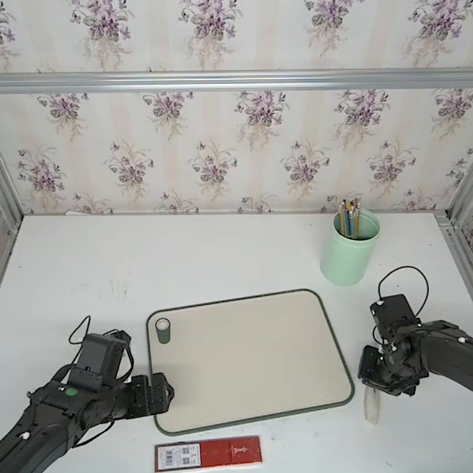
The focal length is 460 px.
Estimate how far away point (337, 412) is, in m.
0.89
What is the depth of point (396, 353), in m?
0.71
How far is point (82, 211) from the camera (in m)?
1.26
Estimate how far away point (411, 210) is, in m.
1.29
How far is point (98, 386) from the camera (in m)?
0.66
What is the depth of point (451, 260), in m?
1.14
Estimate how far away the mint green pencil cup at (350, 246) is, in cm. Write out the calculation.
Opposite edges: (338, 283), (362, 209)
Actual size ~ 18.6 cm
Apparent size = sqrt((362 - 338)**2 + (283 - 209)**2) = 78 px
Distance from the camera = focal length * actual size / apparent size = 460 * 18.6 / 78 = 109.7 cm
